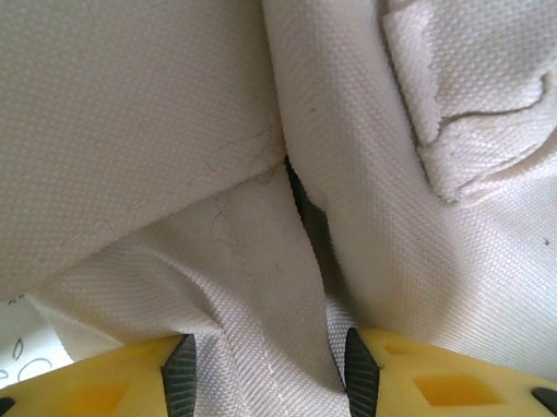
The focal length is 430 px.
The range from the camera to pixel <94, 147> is three inches.
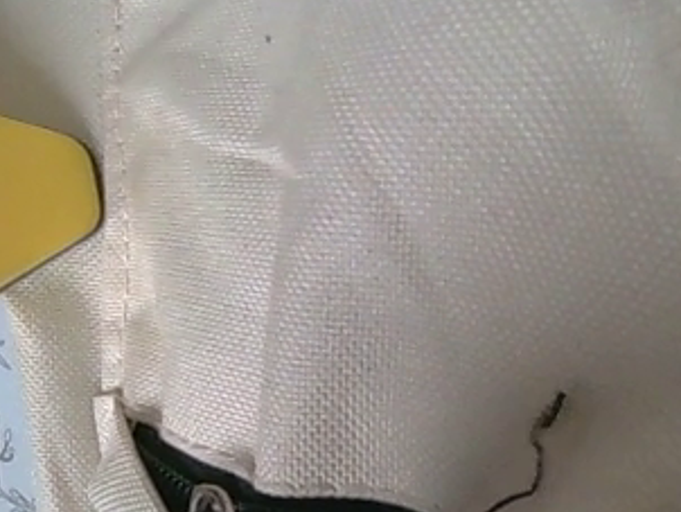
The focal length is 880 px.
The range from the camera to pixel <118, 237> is six inches.
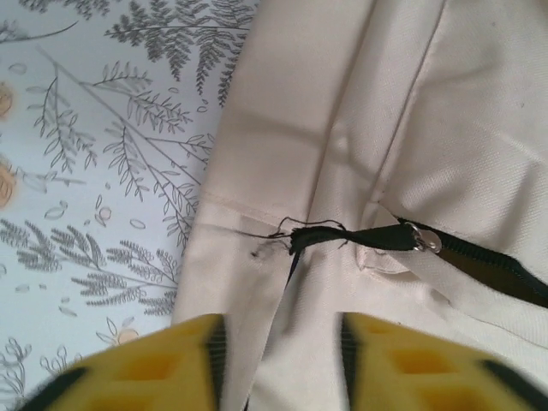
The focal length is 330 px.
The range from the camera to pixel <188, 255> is seven inches.
